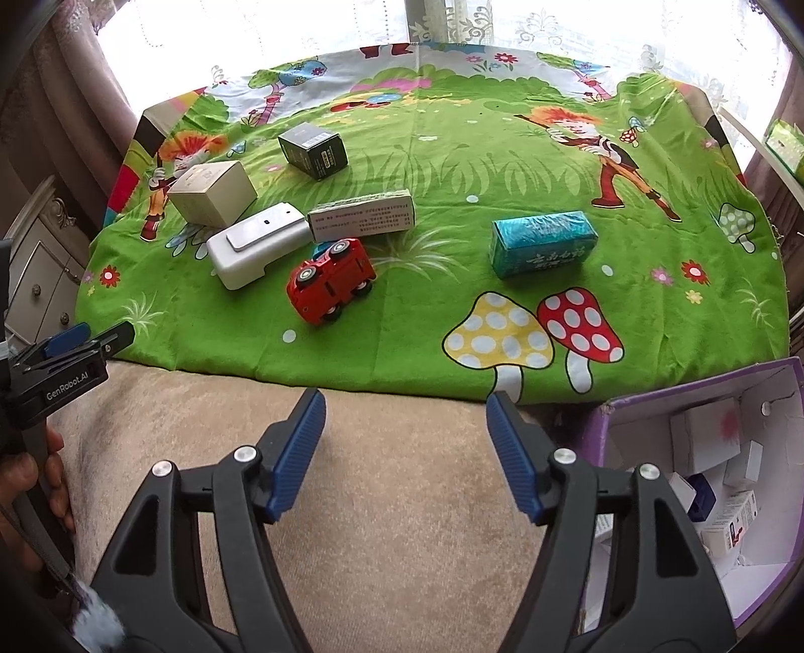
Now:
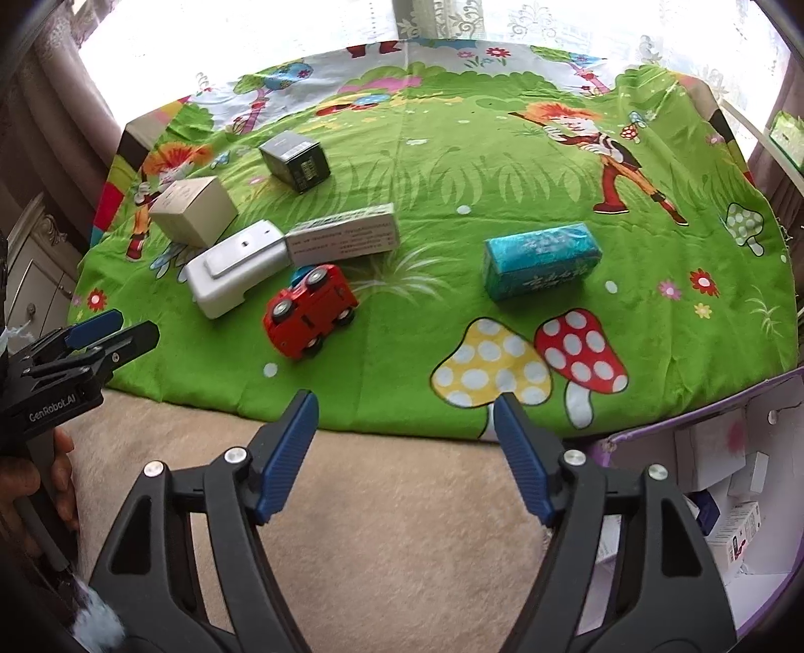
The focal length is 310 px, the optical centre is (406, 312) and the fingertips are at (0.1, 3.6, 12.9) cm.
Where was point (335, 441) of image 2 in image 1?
[352, 398]
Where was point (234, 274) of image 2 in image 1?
[256, 248]
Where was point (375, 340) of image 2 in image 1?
[391, 309]
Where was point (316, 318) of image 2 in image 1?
[337, 287]
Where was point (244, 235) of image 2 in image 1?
[266, 215]
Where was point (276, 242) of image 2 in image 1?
[298, 221]
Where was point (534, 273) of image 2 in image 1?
[536, 251]
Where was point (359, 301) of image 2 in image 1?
[376, 274]
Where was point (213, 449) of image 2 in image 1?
[231, 406]
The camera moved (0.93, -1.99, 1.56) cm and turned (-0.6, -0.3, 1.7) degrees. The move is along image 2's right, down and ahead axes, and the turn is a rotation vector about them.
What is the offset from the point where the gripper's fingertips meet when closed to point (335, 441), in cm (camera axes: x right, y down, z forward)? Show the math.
Match in image 1: (352, 398)
Lens distortion: too large to triangulate
Estimated depth: about 14.2 cm
Right of the camera: about -3.6 cm
Down from the camera: about 6.5 cm
From the fingertips = (right, down, depth) - fingertips = (-3.6, 6.5, 14.2) - (0.1, 3.6, 12.9) = (-3.7, 2.9, 1.3) cm
Between the fingers? no
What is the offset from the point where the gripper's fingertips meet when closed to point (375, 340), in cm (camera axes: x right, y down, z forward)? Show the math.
Match in image 1: (391, 309)
Lens distortion: small
Corrected for the turn = (391, 309) rotated by (0.6, 0.3, -1.7) degrees = (392, 306)
Parallax in y = 306 - 340 = -34 px
Pixels from centre = 306 - 312 = -6 px
Depth = (focal length * move down - pixels from centre * move ahead) / parallax = (310 * (-1.99) - (-6) * 1.56) / (-34) = (-616.9 - (-9.36)) / (-34) = -607.54 / (-34) = 17.9 cm
Right of the camera = (x - centre x) * depth / focal length = (375 - 406) * 17.9 / 310 = -1.8 cm
Down from the camera = (y - centre y) * depth / focal length = (340 - 312) * 17.9 / 310 = 1.6 cm
From the fingertips = (right, down, depth) - fingertips = (-1.8, 1.6, 17.9) - (0.1, 3.6, 12.9) = (-1.9, -2.0, 5.0) cm
Between the fingers? no
